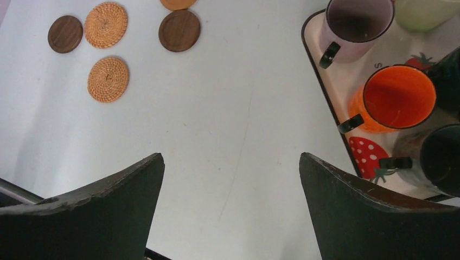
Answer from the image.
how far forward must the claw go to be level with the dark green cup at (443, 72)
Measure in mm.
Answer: Around 176 mm forward.
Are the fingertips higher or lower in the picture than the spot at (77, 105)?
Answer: In the picture, the fingertips appear lower than the spot at (77, 105).
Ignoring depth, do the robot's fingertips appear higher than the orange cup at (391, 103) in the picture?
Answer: No.
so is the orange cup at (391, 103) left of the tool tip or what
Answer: no
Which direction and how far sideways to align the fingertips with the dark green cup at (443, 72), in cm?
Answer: 28.4 cm right to line up with the dark green cup at (443, 72).
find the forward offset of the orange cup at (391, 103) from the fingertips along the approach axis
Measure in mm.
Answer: Something like 192 mm.
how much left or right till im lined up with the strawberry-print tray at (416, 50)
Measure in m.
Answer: From here, 0.308 m right.
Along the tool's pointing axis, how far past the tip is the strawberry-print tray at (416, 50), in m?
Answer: Approx. 0.268 m.
